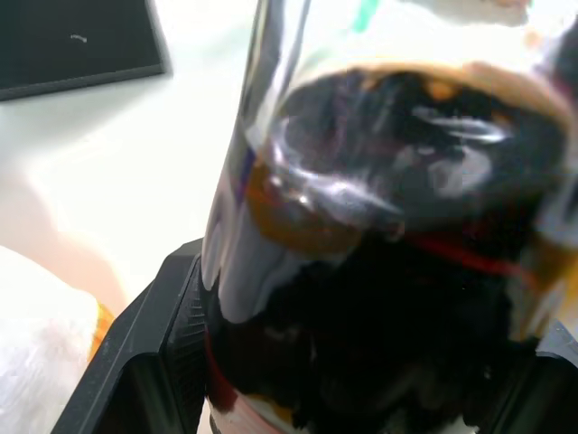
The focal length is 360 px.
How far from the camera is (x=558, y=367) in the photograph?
60mm

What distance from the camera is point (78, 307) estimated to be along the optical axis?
14.0 cm

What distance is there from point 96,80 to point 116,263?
0.157m

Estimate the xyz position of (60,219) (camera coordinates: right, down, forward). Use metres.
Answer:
(-0.142, 0.000, 0.220)

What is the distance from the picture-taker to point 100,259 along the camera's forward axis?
20.6 cm

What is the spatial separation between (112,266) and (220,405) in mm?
167

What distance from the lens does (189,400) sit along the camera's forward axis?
6.4 cm

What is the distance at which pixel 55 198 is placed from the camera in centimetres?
22.9

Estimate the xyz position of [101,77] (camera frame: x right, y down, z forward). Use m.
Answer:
(-0.144, -0.109, 0.272)

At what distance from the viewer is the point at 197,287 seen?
6.8 cm

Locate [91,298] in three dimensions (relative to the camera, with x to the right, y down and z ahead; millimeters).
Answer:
(-86, 35, 155)

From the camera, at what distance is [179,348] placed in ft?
0.200

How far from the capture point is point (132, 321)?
6.3 cm

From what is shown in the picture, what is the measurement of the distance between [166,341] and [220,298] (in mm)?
12

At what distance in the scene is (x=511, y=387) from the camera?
0.063 metres

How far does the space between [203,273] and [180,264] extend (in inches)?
0.45
